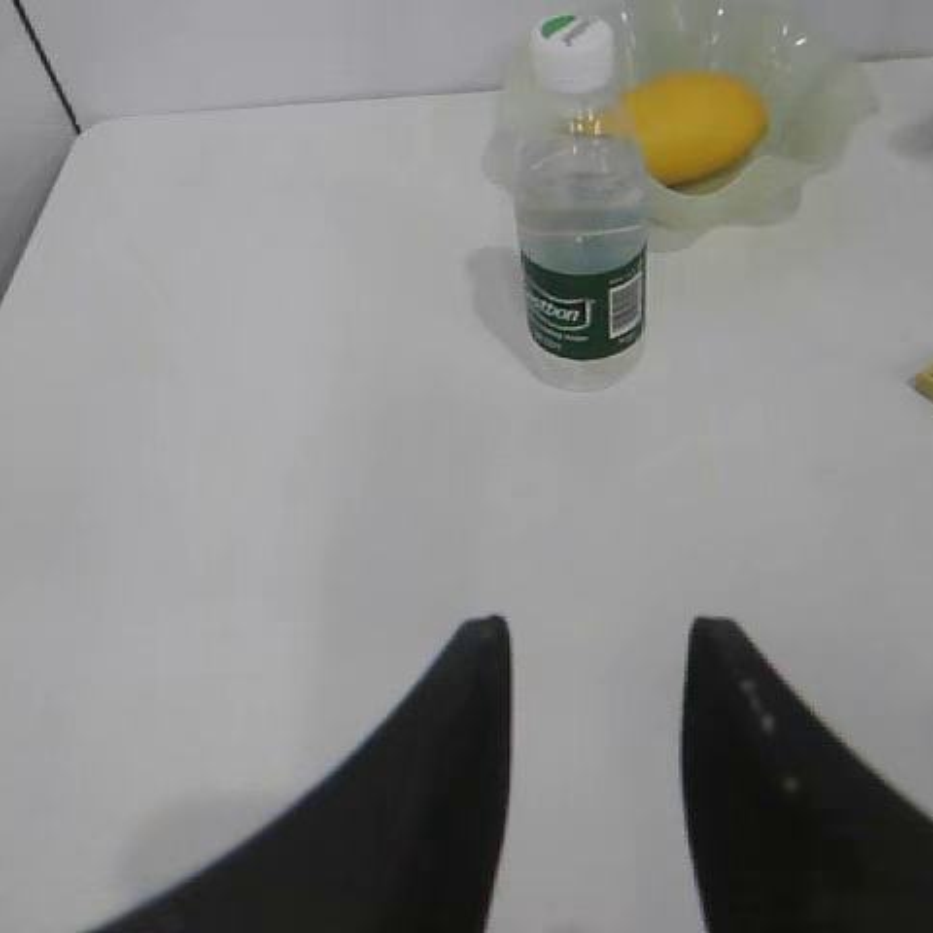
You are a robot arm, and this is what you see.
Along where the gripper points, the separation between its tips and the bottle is 303 mm.
